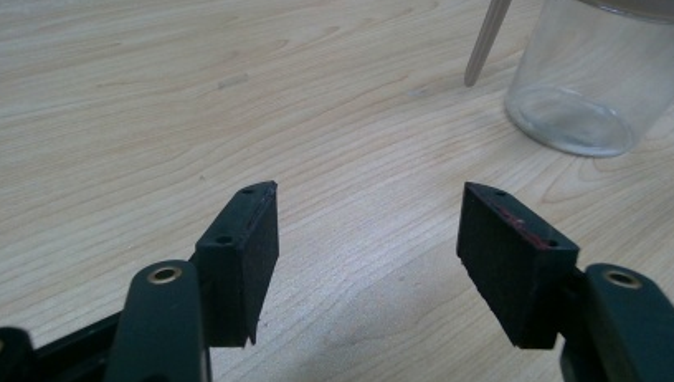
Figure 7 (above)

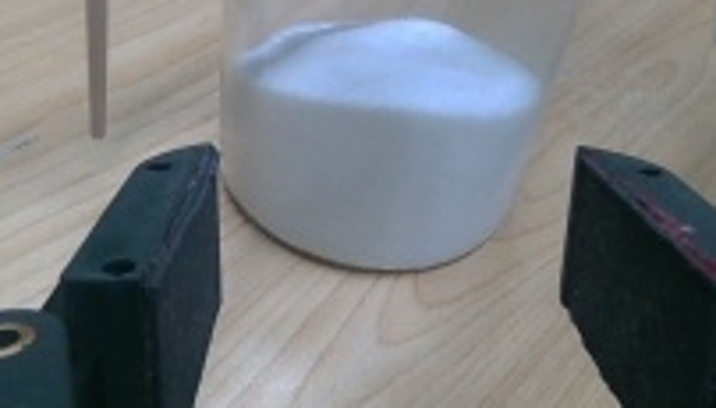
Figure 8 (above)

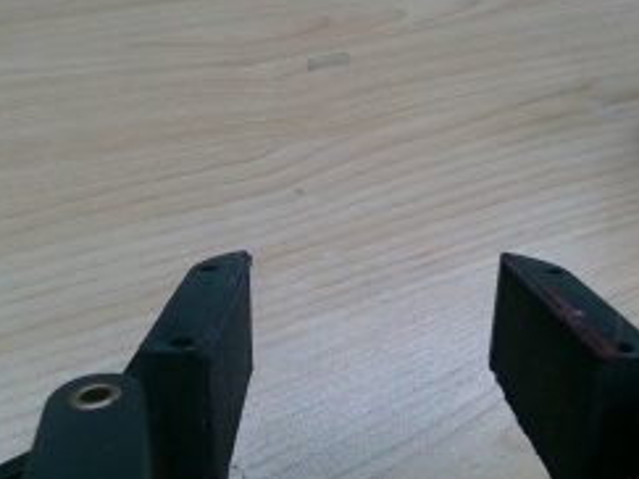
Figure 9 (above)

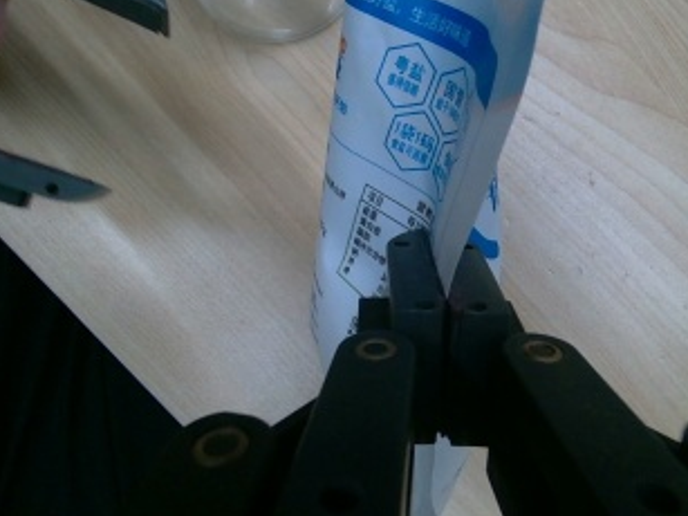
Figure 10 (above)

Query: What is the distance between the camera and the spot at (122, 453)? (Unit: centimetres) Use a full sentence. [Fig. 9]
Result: The camera sees the spot at (122, 453) at a depth of 5.6 cm.
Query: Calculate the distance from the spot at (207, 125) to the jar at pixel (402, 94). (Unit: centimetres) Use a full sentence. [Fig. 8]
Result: The 3D distance between the spot at (207, 125) and the jar at pixel (402, 94) comes to 11.3 cm.
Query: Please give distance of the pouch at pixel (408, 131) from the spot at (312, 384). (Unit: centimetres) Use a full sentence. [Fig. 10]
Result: The pouch at pixel (408, 131) and the spot at (312, 384) sit about 14.1 cm from each other.
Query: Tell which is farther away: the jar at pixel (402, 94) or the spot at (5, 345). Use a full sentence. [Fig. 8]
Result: Between the jar at pixel (402, 94) and the spot at (5, 345), the object deeper in the scene is the jar at pixel (402, 94).
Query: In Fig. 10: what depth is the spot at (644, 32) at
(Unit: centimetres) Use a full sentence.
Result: The spot at (644, 32) lies at roughly 21.8 cm from the camera.
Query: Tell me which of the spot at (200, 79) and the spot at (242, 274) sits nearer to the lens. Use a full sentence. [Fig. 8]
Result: Out of the spot at (200, 79) and the spot at (242, 274), closest to the camera is the spot at (242, 274).
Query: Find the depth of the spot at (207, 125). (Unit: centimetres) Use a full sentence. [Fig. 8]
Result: The camera sees the spot at (207, 125) at a depth of 31.6 cm.
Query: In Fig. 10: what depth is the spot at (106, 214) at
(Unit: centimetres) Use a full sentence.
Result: The spot at (106, 214) has a depth from the camera of 23.1 cm.
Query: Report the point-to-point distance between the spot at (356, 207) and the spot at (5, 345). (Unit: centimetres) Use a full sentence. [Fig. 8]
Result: The distance from the spot at (356, 207) to the spot at (5, 345) is 18.7 cm.
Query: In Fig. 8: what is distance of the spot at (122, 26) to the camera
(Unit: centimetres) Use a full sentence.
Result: Relative to the camera, the spot at (122, 26) sits at a depth of 35.9 cm.
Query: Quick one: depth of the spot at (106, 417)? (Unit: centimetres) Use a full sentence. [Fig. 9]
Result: The depth of the spot at (106, 417) is 6.2 cm.
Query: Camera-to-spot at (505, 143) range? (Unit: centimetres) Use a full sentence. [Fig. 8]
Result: Relative to the camera, the spot at (505, 143) sits at a depth of 25.5 cm.
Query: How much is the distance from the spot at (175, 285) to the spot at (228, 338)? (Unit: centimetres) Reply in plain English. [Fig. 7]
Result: Straight-line distance, the spot at (175, 285) to the spot at (228, 338): 2.0 cm.
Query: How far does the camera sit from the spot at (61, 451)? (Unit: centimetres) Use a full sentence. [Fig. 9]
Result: The depth of the spot at (61, 451) is 5.6 cm.
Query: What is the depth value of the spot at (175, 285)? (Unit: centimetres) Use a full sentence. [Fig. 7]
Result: Seen from the camera, the spot at (175, 285) lies at a depth of 6.9 cm.
